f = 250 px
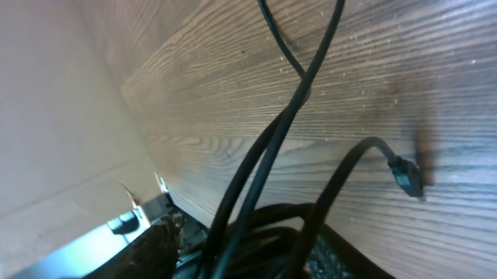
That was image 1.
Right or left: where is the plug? right
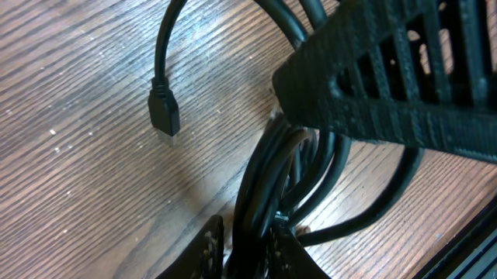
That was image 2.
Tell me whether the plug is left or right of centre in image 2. left
